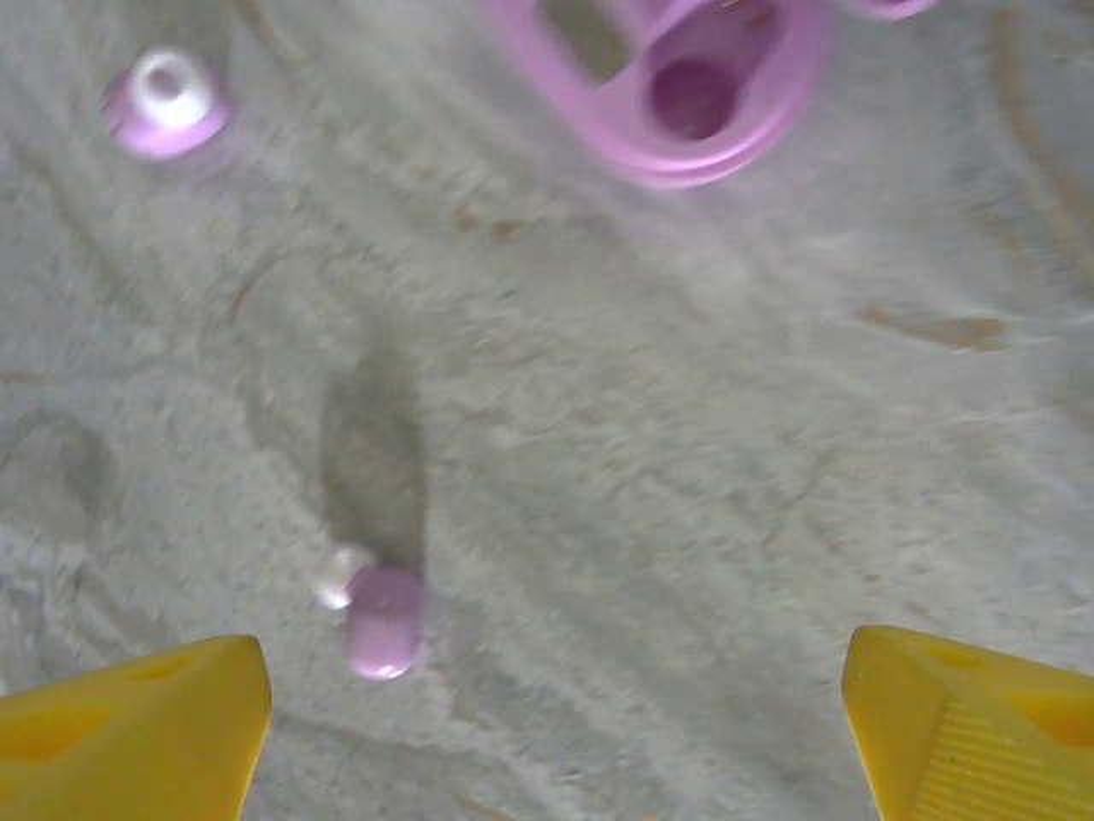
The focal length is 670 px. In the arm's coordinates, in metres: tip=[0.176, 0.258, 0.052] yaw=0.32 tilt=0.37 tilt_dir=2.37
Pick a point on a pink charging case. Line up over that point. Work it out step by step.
Pink charging case: at (677, 89)
Spot straight below the gripper: (589, 570)
Offset right in the image ≈ 0.017 m
Offset up in the image ≈ 0.082 m
Image right, in the arm's axes = (cos(yaw), sin(yaw)) = (cos(0.32), sin(0.32)) = (0.949, 0.315)
Image up, in the arm's axes = (-sin(yaw), cos(yaw)) = (-0.315, 0.949)
Move = offset right × image right + offset up × image up = 0.017 × (0.949, 0.315) + 0.082 × (-0.315, 0.949) = (-0.010, 0.083) m
Goal = tip + move = (0.176, 0.258) + (-0.010, 0.083) = (0.166, 0.341) m
Length of the move = √((-0.010)² + 0.083²) = 0.084 m
Lined up already (within 0.02 m)? 0.084 ≥ 0.02, so no
